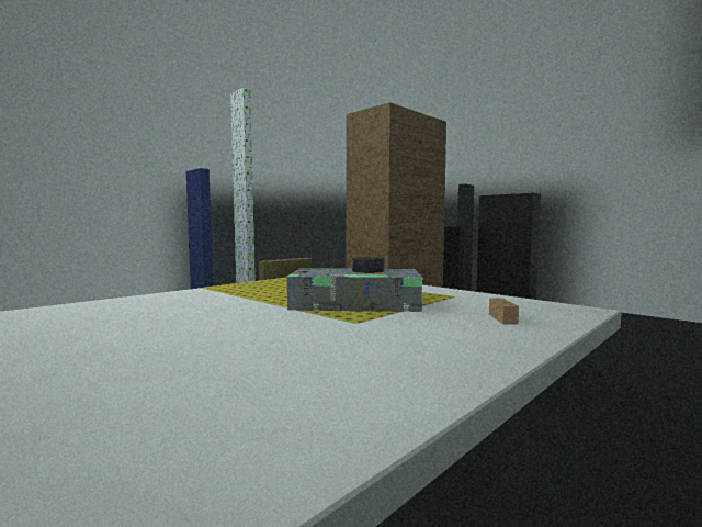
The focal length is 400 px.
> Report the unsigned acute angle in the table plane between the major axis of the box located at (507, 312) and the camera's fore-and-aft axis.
1°
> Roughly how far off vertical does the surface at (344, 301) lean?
0°
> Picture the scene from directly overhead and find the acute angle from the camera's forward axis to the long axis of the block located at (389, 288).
87°
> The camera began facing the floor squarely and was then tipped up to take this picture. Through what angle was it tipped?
84°
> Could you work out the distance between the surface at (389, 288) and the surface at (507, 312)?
0.169 metres
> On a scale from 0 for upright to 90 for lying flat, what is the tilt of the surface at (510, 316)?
0°
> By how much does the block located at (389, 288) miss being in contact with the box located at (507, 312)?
0.097 metres
